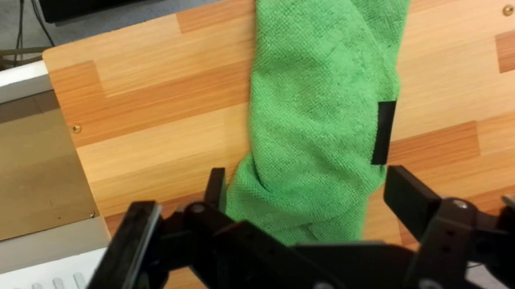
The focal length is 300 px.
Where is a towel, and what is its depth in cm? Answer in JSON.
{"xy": [324, 79], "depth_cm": 19.9}
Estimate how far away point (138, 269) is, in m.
0.084
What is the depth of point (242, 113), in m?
0.232
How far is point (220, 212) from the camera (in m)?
0.114
